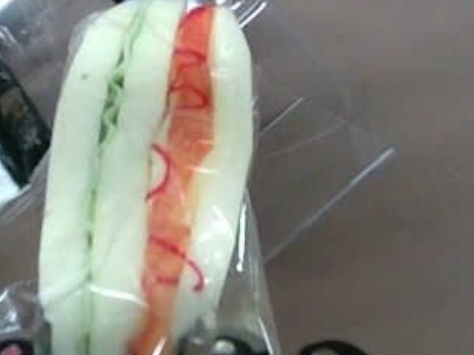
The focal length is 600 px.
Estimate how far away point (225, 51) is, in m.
0.14
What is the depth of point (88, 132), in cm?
13.5
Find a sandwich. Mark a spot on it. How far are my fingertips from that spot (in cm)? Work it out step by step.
Where the fingertips would meet: at (134, 299), depth ≈ 15.5 cm
Sandwich: at (148, 174), depth ≈ 13.1 cm
Ahead = object depth - fingertip depth = 13.1 - 15.5 = -2.4 cm
Right of the fingertips ≈ 0.5 cm
Down from the fingertips ≈ -3.6 cm
Total distance = √(ahead² + right² + down²) = √((-2.4)² + 0.5² + (-3.6)²) = 4.4 cm
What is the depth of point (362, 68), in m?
0.36
